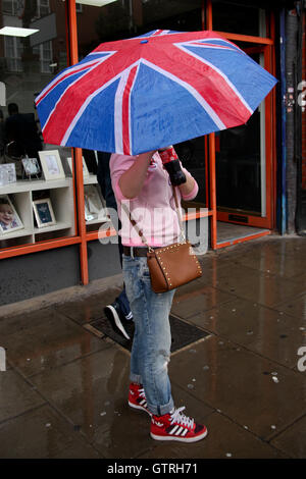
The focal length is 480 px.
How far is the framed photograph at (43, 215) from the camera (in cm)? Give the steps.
Edge pixels: (40, 199), (47, 227)
True span ~ 31.1 cm
Apparent span = sqrt((47 - 40)**2 + (227 - 199)**2) = 29 px
Depth = focal length * true span / apparent span = 480 * 31.1 / 29 = 514.8 cm
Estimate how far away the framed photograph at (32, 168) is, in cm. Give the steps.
Edge pixels: (30, 157), (30, 177)
True span ~ 21.0 cm
Apparent span = 177 - 157 = 20 px
Depth = focal length * true span / apparent span = 480 * 21.0 / 20 = 504.0 cm
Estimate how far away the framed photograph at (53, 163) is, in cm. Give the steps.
Edge pixels: (48, 150), (55, 179)
True span ~ 33.0 cm
Apparent span = sqrt((55 - 48)**2 + (179 - 150)**2) = 30 px
Depth = focal length * true span / apparent span = 480 * 33.0 / 30 = 528.0 cm
